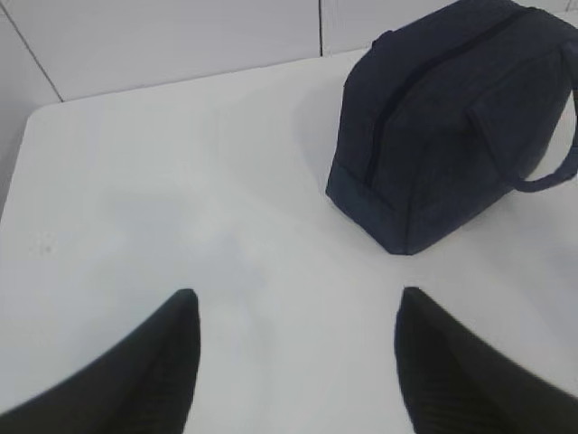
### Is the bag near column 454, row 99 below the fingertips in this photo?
no

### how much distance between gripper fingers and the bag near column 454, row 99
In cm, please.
26.8

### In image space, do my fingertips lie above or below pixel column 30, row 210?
below

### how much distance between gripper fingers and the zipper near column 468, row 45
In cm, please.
31.1

